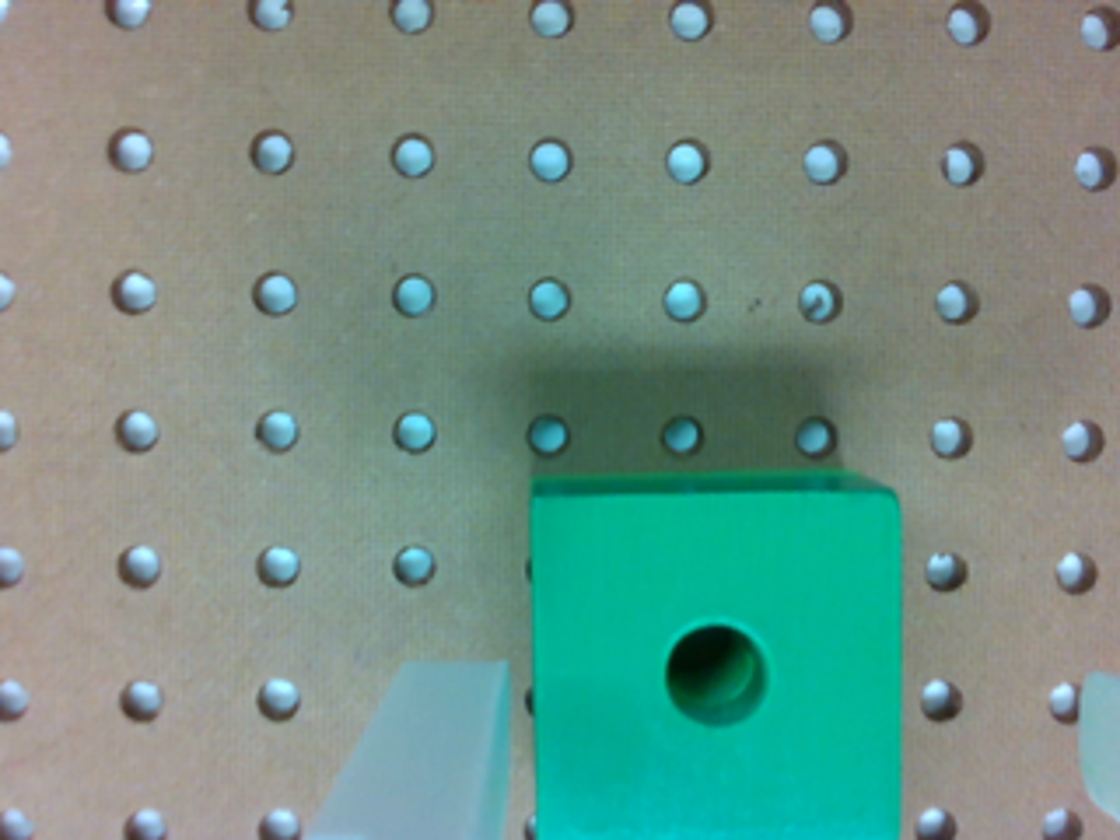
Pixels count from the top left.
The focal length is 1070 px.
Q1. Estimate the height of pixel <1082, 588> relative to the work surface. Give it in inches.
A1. Its height is 0.0 in.

